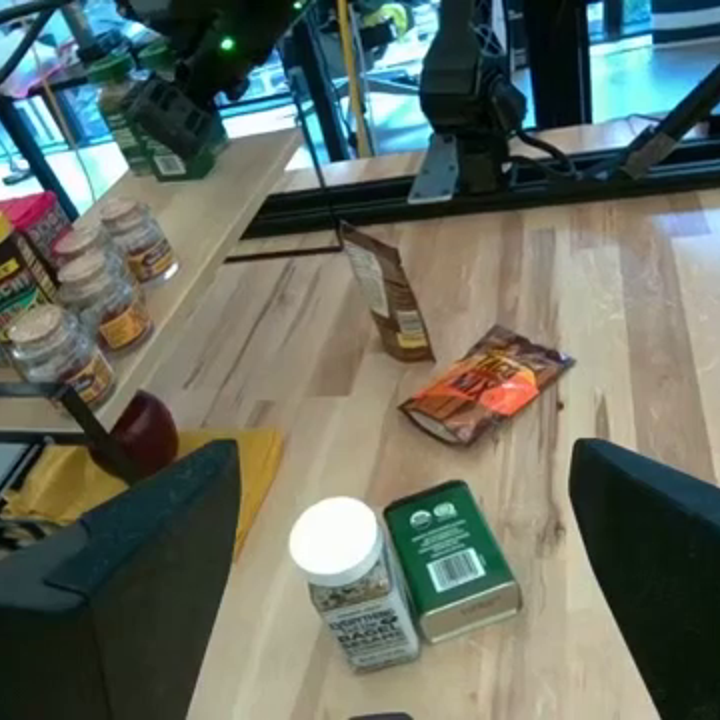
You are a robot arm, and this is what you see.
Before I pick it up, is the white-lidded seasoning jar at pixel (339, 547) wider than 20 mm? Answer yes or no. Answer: Yes
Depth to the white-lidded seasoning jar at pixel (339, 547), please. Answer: 314 mm
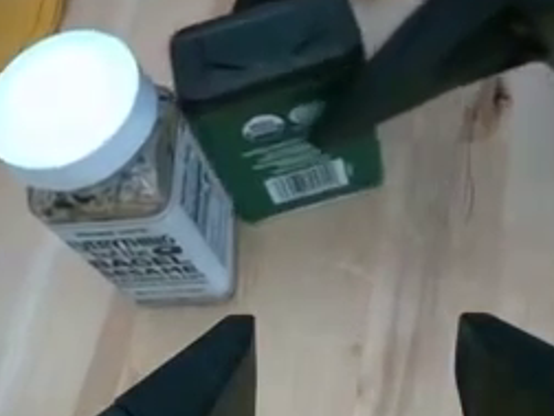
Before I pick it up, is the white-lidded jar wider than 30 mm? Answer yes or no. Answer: Yes
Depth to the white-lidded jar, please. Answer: 180 mm
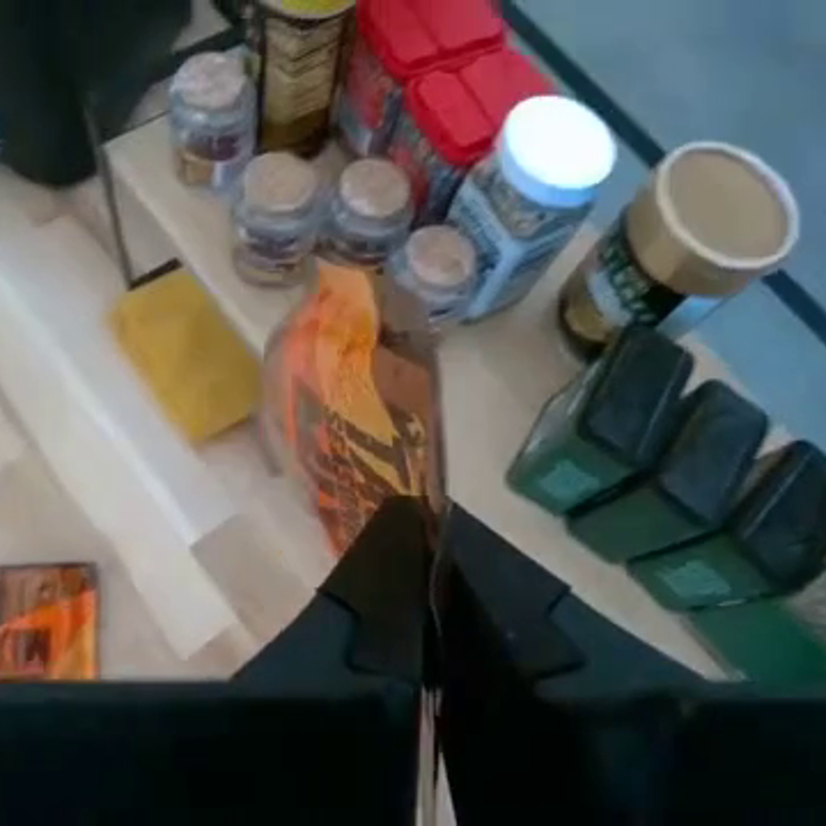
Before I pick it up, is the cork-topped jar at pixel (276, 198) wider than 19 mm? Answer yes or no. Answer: Yes
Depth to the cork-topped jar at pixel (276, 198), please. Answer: 312 mm
